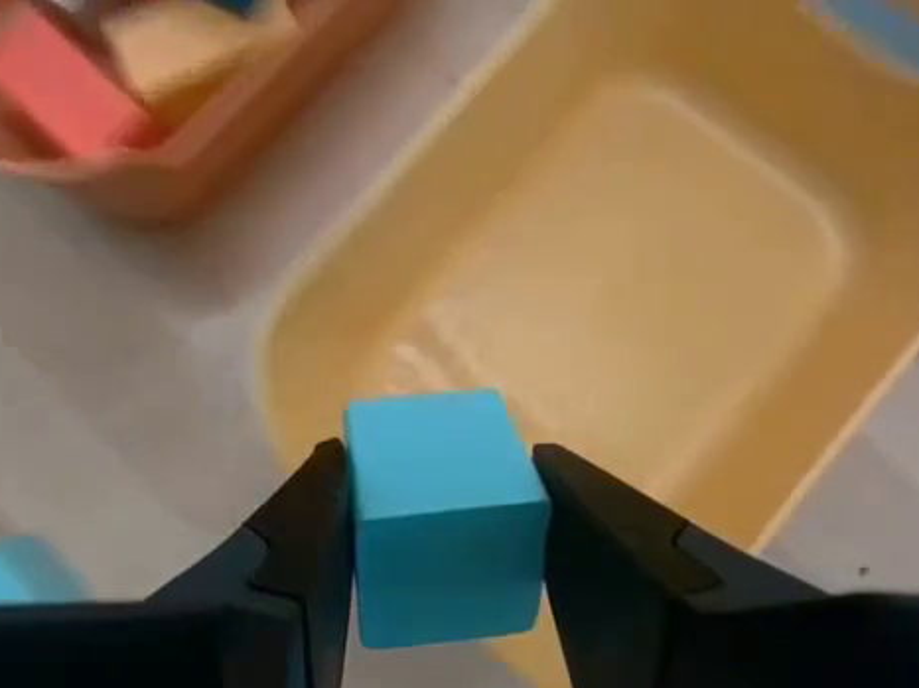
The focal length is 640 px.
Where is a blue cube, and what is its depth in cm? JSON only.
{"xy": [440, 517], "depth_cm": 8.7}
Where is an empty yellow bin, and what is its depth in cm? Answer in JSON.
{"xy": [697, 296], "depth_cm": 22.7}
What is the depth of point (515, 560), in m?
0.092
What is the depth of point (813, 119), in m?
0.209
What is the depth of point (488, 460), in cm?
9.6
